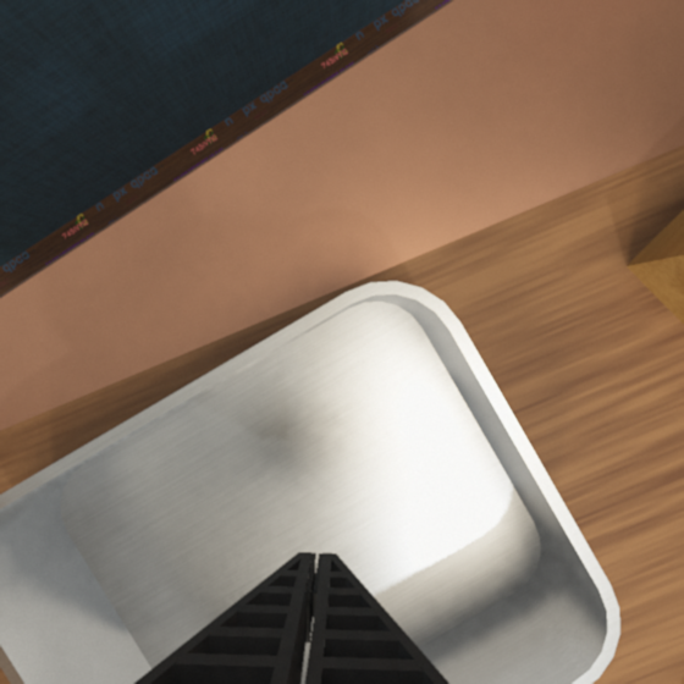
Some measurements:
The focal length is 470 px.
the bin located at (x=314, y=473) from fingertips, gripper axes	0.006 m to the left, 0.013 m up, 0.072 m forward.
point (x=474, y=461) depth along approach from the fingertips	0.074 m.
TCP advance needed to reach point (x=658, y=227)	0.080 m.
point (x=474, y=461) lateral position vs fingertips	0.077 m to the right.
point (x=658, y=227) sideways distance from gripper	0.171 m to the right.
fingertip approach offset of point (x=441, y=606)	0.073 m.
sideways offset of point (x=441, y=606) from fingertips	0.060 m to the right.
